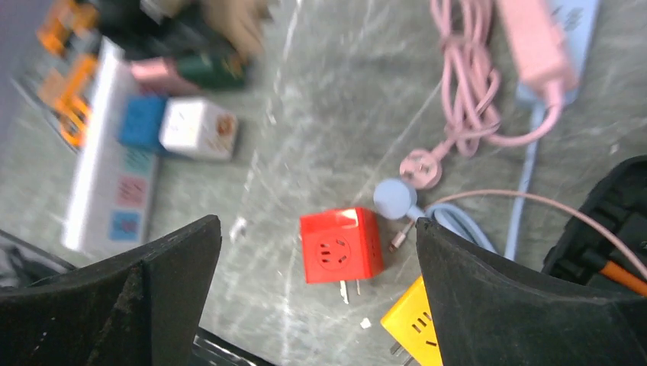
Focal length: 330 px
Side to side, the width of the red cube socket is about 7 cm.
